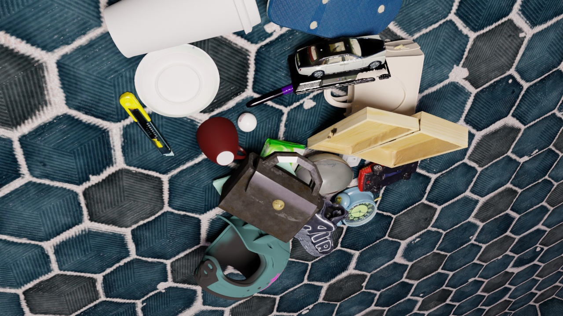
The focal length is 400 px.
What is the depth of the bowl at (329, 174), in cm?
99.0
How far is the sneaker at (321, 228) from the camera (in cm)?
106.6
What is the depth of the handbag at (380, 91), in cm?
88.0
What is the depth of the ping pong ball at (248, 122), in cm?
85.2
